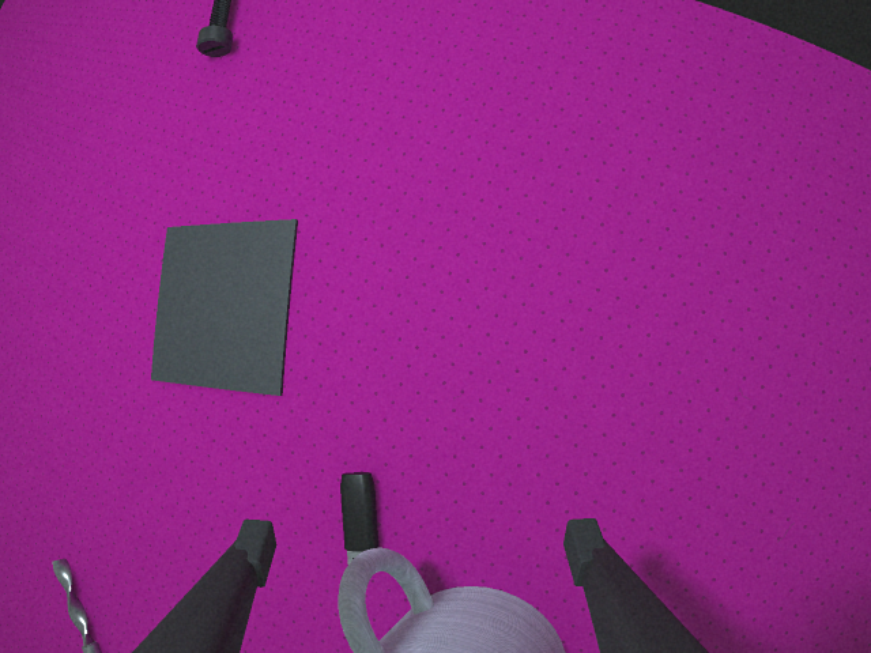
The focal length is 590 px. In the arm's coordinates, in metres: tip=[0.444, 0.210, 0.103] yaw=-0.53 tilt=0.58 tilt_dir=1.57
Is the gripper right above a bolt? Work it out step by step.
Bolt: at (217, 33)
Where the gripper would land: (487, 485)
Error right in the picture ≈ -0.156 m
Error up in the picture ≈ 0.258 m
Picture right, in the arm's axes = (cos(yaw), sin(yaw)) = (cos(-0.53), sin(-0.53)) = (0.863, -0.506)
Picture up, in the arm's axes = (-sin(yaw), cos(yaw)) = (0.506, 0.863)
Move = error right × picture right + error up × picture up = -0.156 × (0.863, -0.506) + 0.258 × (0.506, 0.863) = (-0.004, 0.302) m
New position = tip + move = (0.444, 0.210) + (-0.004, 0.302) = (0.440, 0.512) m
Distance to move = √((-0.004)² + 0.302²) = 0.302 m
Lined up (within 0.02 m)? 0.302 ≥ 0.02, so no
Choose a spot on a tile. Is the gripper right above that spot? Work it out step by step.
Tile: at (225, 305)
Where the gripper would land: (487, 485)
Error right in the picture ≈ -0.143 m
Error up in the picture ≈ 0.089 m
Picture right, in the arm's axes = (cos(yaw), sin(yaw)) = (cos(-0.53), sin(-0.53)) = (0.863, -0.506)
Picture up, in the arm's axes = (-sin(yaw), cos(yaw)) = (0.506, 0.863)
Move = error right × picture right + error up × picture up = -0.143 × (0.863, -0.506) + 0.089 × (0.506, 0.863) = (-0.078, 0.149) m
New position = tip + move = (0.444, 0.210) + (-0.078, 0.149) = (0.366, 0.359) m
Distance to move = √((-0.078)² + 0.149²) = 0.168 m
Lined up (within 0.02 m)? 0.168 ≥ 0.02, so no
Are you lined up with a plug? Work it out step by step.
Plug: at (358, 513)
Where the gripper would land: (487, 485)
Error right in the picture ≈ -0.059 m
Error up in the picture ≈ -0.015 m
Picture right, in the arm's axes = (cos(yaw), sin(yaw)) = (cos(-0.53), sin(-0.53)) = (0.863, -0.506)
Picture up, in the arm's axes = (-sin(yaw), cos(yaw)) = (0.506, 0.863)
Move = error right × picture right + error up × picture up = -0.059 × (0.863, -0.506) + (-0.015) × (0.506, 0.863) = (-0.059, 0.017) m
New position = tip + move = (0.444, 0.210) + (-0.059, 0.017) = (0.385, 0.227) m
Distance to move = √((-0.059)² + 0.017²) = 0.061 m
Lined up (within 0.02 m)? 0.061 ≥ 0.02, so no
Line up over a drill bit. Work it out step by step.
Drill bit: at (75, 606)
Where the gripper would land: (487, 485)
Error right in the picture ≈ -0.279 m
Error up in the picture ≈ -0.114 m
Picture right, in the arm's axes = (cos(yaw), sin(yaw)) = (cos(-0.53), sin(-0.53)) = (0.863, -0.506)
Picture up, in the arm's axes = (-sin(yaw), cos(yaw)) = (0.506, 0.863)
Move = error right × picture right + error up × picture up = -0.279 × (0.863, -0.506) + (-0.114) × (0.506, 0.863) = (-0.298, 0.043) m
New position = tip + move = (0.444, 0.210) + (-0.298, 0.043) = (0.146, 0.253) m
Distance to move = √((-0.298)² + 0.043²) = 0.301 m
Already lined up (within 0.02 m)? 0.301 ≥ 0.02, so no
